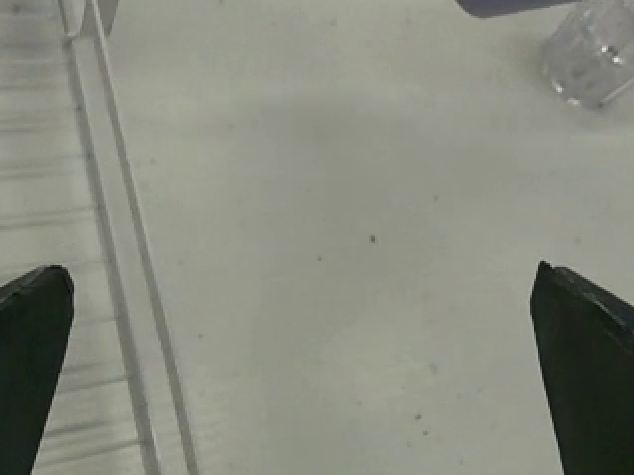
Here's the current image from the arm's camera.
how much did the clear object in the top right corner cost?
can't tell from the photo
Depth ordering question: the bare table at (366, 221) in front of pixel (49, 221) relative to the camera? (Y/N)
N
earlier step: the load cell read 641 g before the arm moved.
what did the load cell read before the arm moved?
641 g
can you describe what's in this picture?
a pale, speckled surface seen from above between two dark gripper fingers, with a clear ridged strip on the left and a clear object and part of a bluish-purple thing at the top right.
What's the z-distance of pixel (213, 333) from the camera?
The depth of pixel (213, 333) is 0.391 m.
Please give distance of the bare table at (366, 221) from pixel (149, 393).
A straight line from the bare table at (366, 221) to pixel (149, 393) would be 0.156 m long.
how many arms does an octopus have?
an octopus has eight arms.
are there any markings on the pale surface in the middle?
yes, it has a few small dark specks scattered over it.
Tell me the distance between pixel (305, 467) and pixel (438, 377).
Measured in 3D, the distance from pixel (305, 467) to pixel (438, 377) is 0.090 m.
